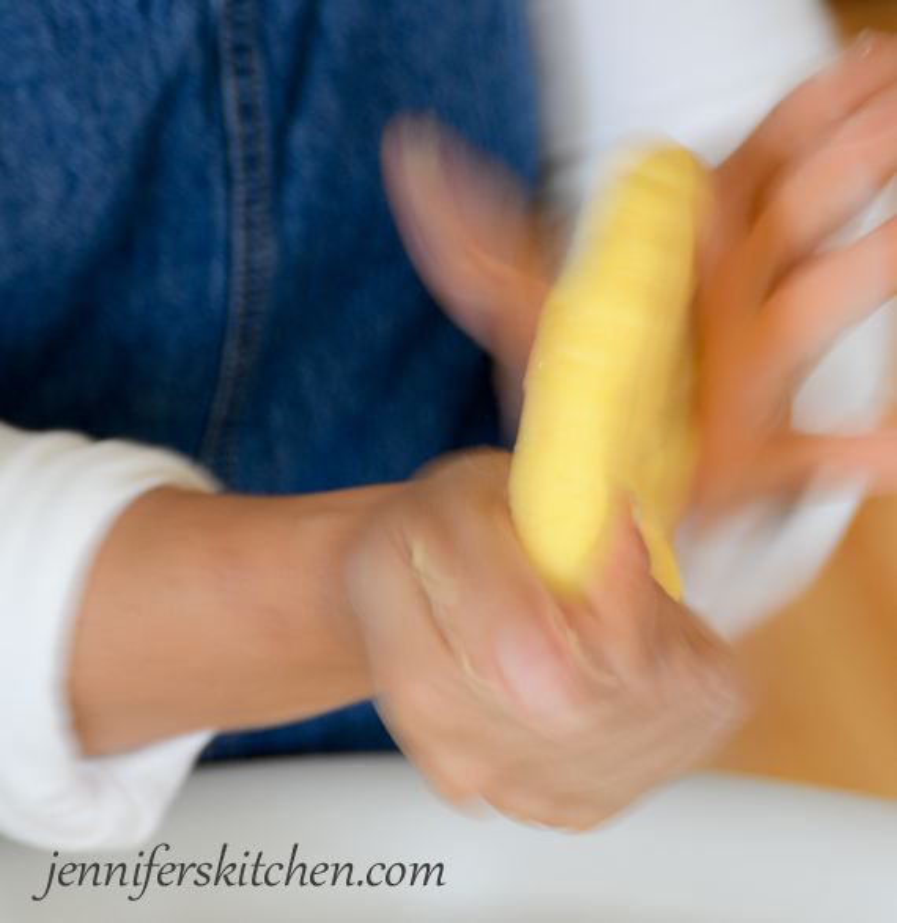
In the real world, the longest dimension of the yellow dough is about 115 millimetres.
The z-distance from the camera to the yellow dough is 303 millimetres.
